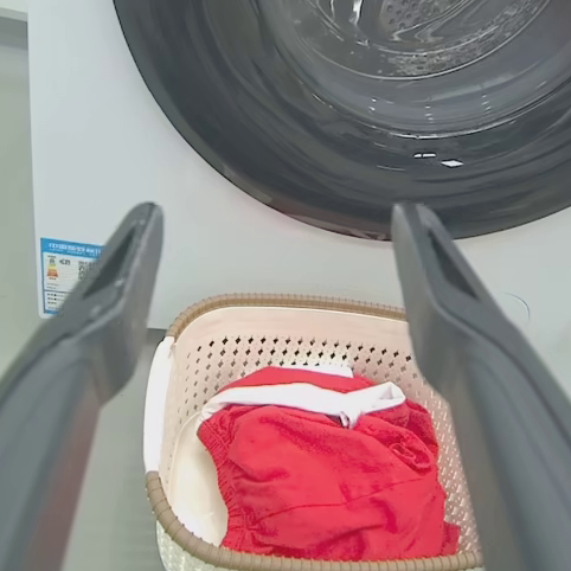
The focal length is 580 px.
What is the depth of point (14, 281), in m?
0.740
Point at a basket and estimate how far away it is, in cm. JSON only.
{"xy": [238, 334], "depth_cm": 57.7}
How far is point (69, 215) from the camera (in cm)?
57.7
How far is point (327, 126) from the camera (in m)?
0.496
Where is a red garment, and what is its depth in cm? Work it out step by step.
Position in the image: (333, 494)
Endpoints: (220, 485), (437, 479)
Span in pixels = sqrt((437 - 220)**2 + (485 - 479)**2) = 217 px
Actual span ~ 19.4 cm
Distance from the camera = focal length * actual span / span in pixels = 580 * 19.4 / 217 = 51.9 cm
